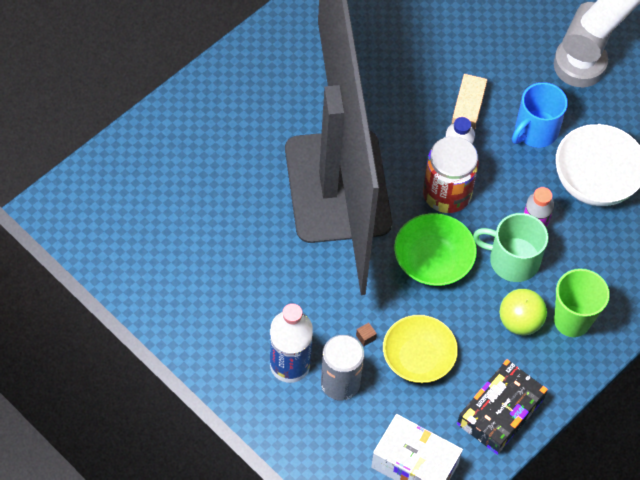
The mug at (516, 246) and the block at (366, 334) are thirty-three centimetres apart.
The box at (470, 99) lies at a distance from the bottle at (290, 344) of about sixty-four centimetres.
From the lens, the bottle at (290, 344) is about two hundred seventy-five centimetres away.
